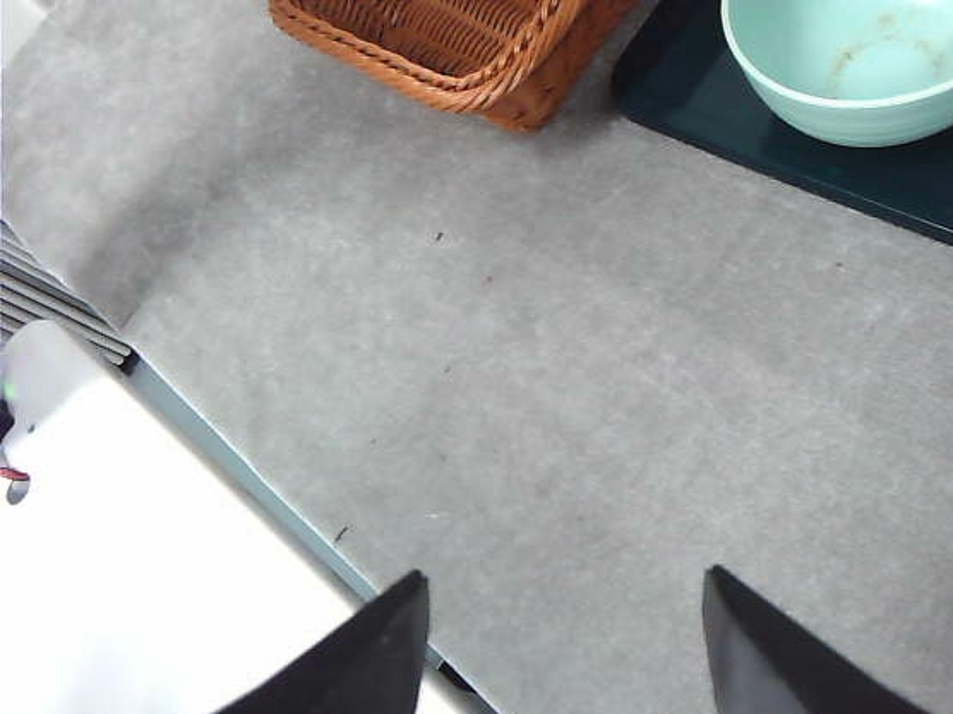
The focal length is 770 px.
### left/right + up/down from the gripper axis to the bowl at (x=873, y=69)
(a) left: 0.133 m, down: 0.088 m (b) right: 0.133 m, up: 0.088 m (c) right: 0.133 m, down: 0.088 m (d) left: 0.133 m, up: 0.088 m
b

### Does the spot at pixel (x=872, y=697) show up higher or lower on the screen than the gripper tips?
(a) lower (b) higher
a

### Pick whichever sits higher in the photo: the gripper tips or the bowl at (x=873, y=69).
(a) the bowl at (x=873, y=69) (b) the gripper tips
a

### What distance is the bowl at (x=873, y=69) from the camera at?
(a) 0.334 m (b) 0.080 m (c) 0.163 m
a

